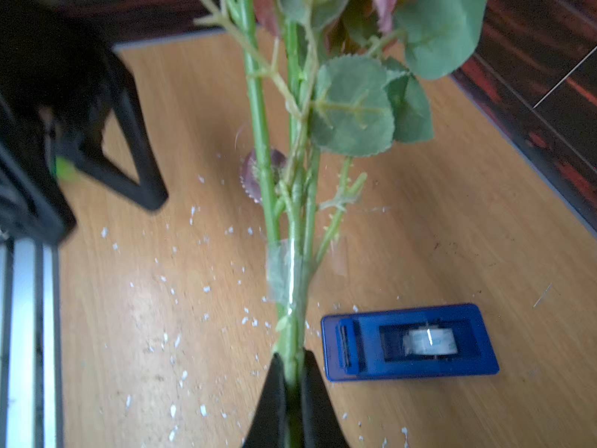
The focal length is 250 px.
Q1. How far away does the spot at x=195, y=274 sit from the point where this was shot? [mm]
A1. 302 mm.

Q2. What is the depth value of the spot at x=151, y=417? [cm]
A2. 24.1 cm.

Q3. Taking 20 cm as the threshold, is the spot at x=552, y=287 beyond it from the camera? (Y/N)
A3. Y.

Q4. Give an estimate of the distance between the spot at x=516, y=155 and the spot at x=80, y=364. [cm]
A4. 68.7 cm.

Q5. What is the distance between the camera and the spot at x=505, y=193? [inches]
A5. 16.3 in.

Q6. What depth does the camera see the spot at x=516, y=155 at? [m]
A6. 0.454 m.

